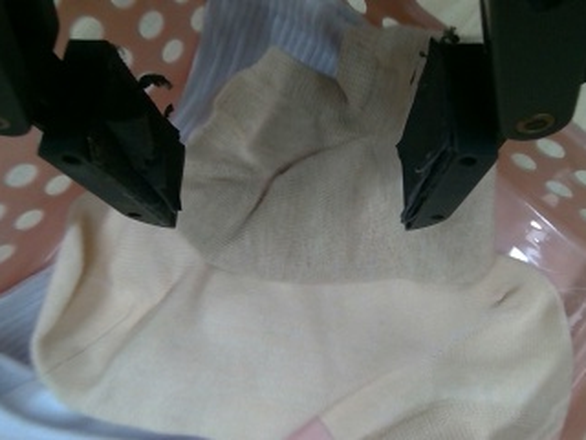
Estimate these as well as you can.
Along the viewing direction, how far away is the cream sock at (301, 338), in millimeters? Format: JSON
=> {"estimate_mm": 136}
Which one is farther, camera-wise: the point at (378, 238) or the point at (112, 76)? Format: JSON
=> {"estimate": "point at (378, 238)"}
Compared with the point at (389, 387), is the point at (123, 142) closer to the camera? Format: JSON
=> {"estimate": true}
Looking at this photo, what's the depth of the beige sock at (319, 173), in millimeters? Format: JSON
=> {"estimate_mm": 130}
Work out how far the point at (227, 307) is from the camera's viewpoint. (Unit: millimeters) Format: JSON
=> {"estimate_mm": 134}
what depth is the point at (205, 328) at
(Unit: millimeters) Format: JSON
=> {"estimate_mm": 133}
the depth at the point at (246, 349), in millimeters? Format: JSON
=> {"estimate_mm": 133}
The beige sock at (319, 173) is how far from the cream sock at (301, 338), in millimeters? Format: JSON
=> {"estimate_mm": 56}
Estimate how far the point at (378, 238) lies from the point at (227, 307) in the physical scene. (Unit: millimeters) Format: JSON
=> {"estimate_mm": 56}
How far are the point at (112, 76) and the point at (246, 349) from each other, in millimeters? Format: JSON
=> {"estimate_mm": 92}
